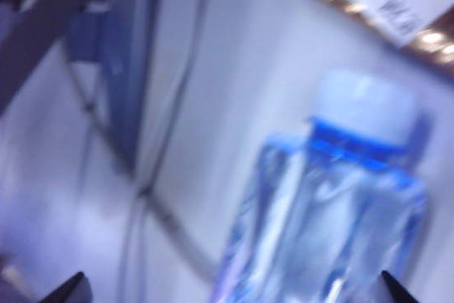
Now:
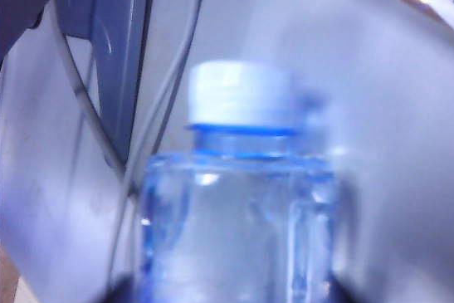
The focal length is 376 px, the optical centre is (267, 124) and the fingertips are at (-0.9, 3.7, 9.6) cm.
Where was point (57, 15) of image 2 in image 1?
[66, 43]
